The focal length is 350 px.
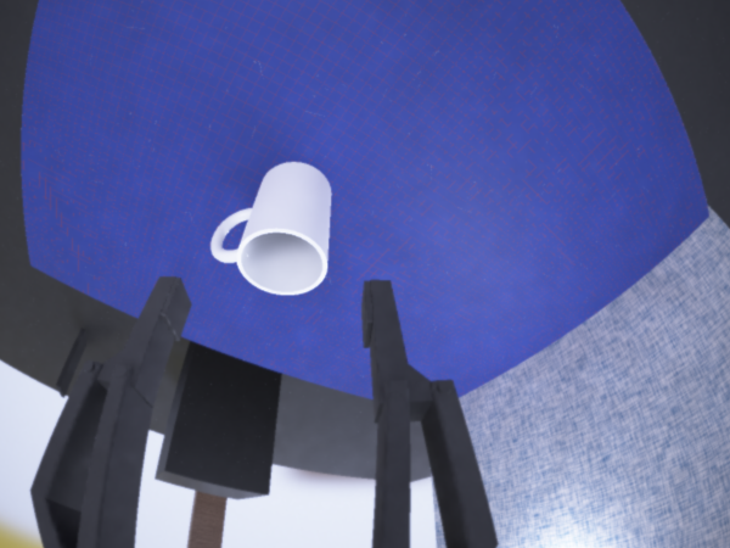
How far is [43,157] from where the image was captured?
24.9cm

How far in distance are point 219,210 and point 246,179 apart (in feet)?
0.160

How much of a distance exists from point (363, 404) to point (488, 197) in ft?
8.441

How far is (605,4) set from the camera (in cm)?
18.2

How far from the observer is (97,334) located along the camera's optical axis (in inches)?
75.77

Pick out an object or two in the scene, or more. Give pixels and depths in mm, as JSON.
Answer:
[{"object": "mug", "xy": [288, 211], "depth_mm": 242}]

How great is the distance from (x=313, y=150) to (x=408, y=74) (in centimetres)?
10.4

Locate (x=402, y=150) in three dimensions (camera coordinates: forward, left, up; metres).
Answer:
(0.292, -0.034, 0.108)

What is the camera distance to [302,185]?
0.270 metres

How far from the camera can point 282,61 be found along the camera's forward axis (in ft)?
0.750

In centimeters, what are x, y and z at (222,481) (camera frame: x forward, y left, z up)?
(119.2, 58.1, -87.8)

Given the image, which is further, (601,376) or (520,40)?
(601,376)

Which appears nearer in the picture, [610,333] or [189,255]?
[189,255]

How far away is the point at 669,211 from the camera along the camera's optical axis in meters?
0.341

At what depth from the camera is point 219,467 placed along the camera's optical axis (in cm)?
122.7

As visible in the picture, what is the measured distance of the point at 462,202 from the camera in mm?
334

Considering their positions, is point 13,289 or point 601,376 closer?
point 601,376

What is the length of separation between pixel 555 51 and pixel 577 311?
39.5 cm
